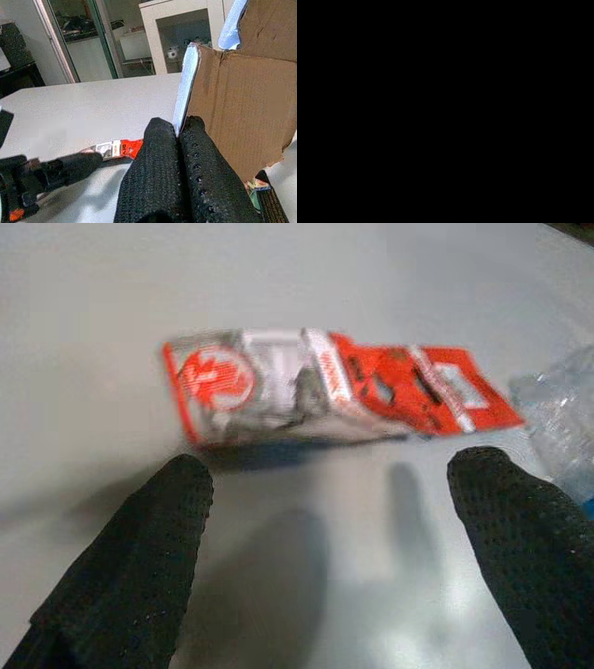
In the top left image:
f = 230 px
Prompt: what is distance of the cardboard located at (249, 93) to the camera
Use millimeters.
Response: Looks like 151 millimeters.

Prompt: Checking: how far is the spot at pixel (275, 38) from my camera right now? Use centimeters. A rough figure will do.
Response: About 15 centimeters from the camera.

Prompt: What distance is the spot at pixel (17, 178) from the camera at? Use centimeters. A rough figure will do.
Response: That's 22 centimeters.

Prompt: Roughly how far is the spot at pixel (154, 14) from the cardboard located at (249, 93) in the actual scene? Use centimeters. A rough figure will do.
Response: Close to 89 centimeters.

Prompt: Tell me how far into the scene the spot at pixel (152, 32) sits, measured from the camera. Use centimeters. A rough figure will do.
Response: Looks like 99 centimeters.

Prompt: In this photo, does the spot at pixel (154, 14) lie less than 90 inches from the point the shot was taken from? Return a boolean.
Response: True

